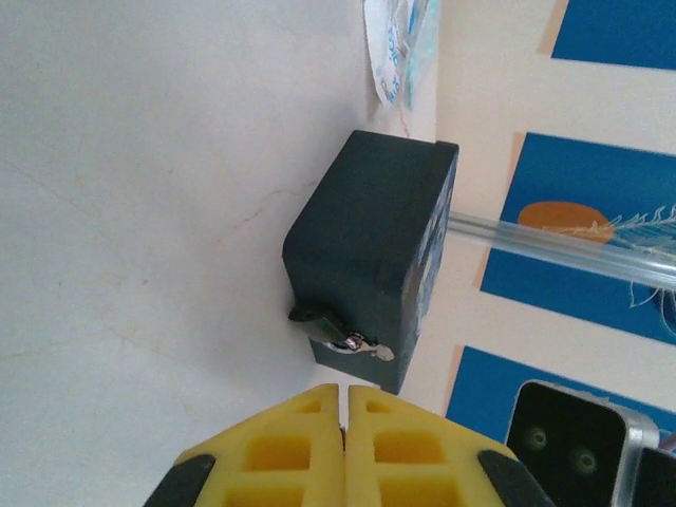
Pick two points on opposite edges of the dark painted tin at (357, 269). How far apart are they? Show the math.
Actual span ≈ 18.9 cm
Edge pixels: (330, 367), (394, 137)
Span in the image = sqrt((394 - 330)^2 + (367 - 137)^2) = 239 px
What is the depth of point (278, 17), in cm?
18.0
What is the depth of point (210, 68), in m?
0.150
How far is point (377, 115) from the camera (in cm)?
34.1
